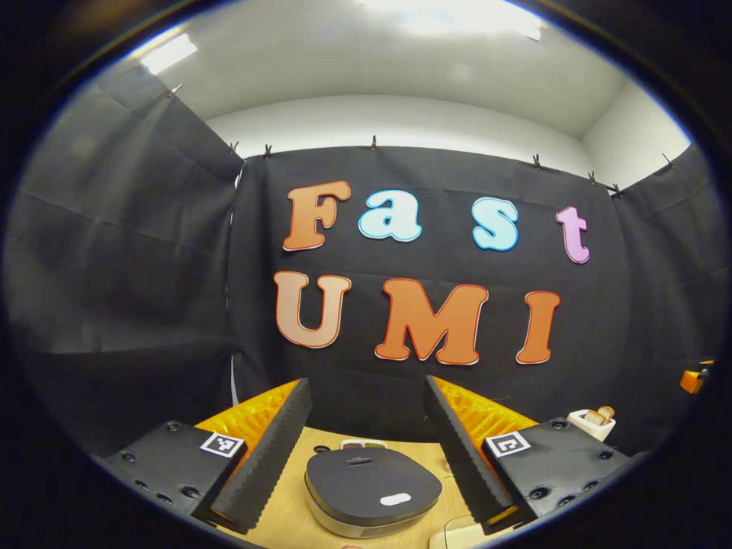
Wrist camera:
The actual distance between the spot at pixel (x=245, y=259) and the spot at pixel (x=165, y=345) is close to 51 centimeters.
The actual distance between the spot at pixel (x=185, y=332) and the spot at pixel (x=468, y=282) is close to 100 centimeters.
The actual distance between the spot at pixel (x=319, y=149) and the spot at pixel (x=357, y=320) is close to 88 centimeters.
The depth of the spot at pixel (x=185, y=332) is 65 centimeters.
The camera's distance to the spot at pixel (x=283, y=121) comes out to 109 centimeters.
Of the spot at pixel (x=357, y=320) and the spot at pixel (x=319, y=149), the one with the larger depth is the spot at pixel (x=319, y=149).
The spot at pixel (x=165, y=345) lies at roughly 55 centimeters from the camera.
The range from the camera to the spot at pixel (x=468, y=282) is 77 centimeters.
